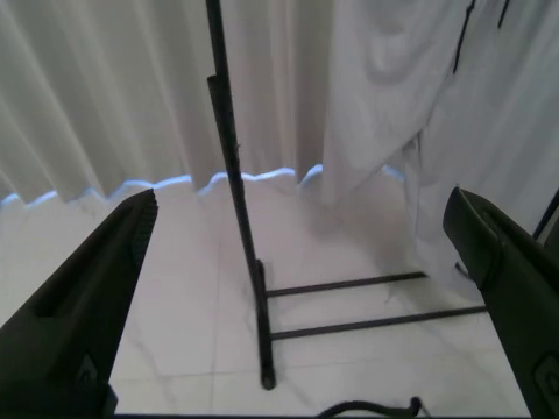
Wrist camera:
[request] Report the depth value at the spot at x=163, y=303. [meters]
[reply] 1.21 m
[request] Give me the difference in range between the spot at x=259, y=251 and the spot at x=365, y=116, the first being farther. [meters]
[reply] 0.54 m
[request] How much is the distance from the spot at x=259, y=251 to the spot at x=163, y=303 (meters)?
[reply] 0.36 m
[request] camera to the spot at x=472, y=55 distance pls
[meters]
[reply] 0.58 m
